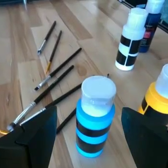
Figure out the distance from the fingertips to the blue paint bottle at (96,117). 0.8 inches.
